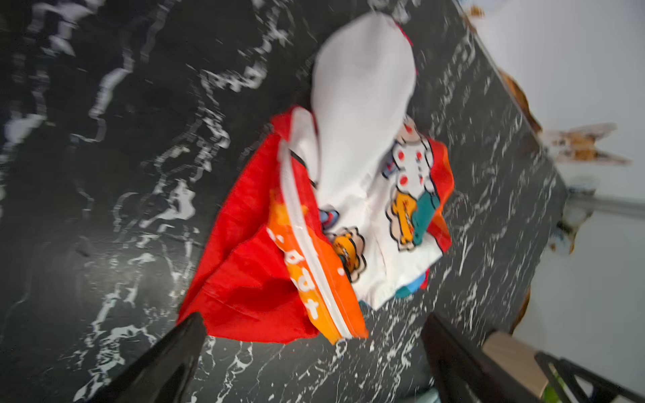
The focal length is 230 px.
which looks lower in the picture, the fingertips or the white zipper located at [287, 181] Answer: The fingertips are lower in the picture.
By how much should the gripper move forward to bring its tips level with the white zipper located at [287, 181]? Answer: The white zipper located at [287, 181]: 13.9 cm.
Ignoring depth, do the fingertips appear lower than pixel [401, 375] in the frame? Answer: No.
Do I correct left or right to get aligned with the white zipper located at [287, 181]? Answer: Left, no doubt.
